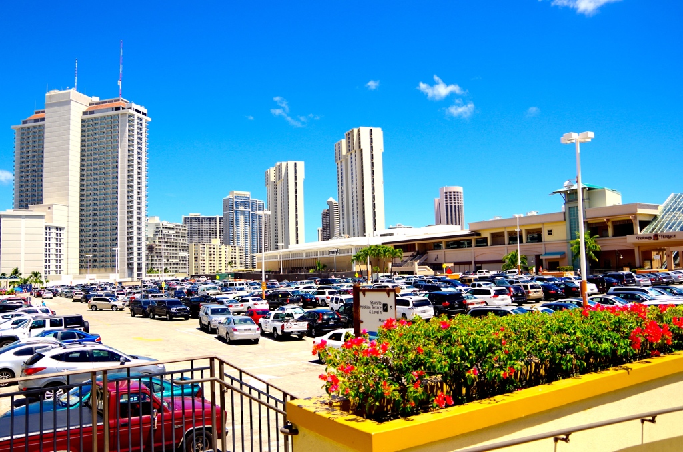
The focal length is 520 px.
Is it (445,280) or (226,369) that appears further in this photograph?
(445,280)

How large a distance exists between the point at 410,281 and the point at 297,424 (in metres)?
54.2

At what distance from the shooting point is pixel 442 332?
521 cm

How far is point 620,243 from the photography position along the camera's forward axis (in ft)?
249

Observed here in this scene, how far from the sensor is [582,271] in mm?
23734

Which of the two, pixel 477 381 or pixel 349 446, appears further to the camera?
pixel 477 381

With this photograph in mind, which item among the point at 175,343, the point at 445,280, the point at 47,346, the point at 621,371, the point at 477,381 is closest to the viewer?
the point at 477,381

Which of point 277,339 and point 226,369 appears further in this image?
point 277,339

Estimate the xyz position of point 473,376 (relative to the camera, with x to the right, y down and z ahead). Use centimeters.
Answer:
(123, 139, 484)

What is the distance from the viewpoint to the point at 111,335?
100 ft

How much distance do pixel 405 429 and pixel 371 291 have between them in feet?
25.7

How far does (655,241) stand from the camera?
70.5m

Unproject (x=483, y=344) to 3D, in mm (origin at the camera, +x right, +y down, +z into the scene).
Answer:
(1354, 1126, 4973)

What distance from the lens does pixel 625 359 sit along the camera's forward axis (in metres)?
6.50

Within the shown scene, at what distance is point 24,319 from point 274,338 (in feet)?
51.1

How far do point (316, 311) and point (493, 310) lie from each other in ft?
30.5

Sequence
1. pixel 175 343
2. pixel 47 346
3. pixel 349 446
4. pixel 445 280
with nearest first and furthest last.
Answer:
pixel 349 446
pixel 47 346
pixel 175 343
pixel 445 280

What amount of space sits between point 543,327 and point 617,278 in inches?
1820

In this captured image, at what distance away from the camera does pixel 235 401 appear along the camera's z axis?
13.8 metres

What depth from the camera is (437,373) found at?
4.75 m

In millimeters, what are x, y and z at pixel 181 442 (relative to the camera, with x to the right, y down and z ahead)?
(-2386, 3219, 7777)

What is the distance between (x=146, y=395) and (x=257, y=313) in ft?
85.0

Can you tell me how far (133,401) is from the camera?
690 cm
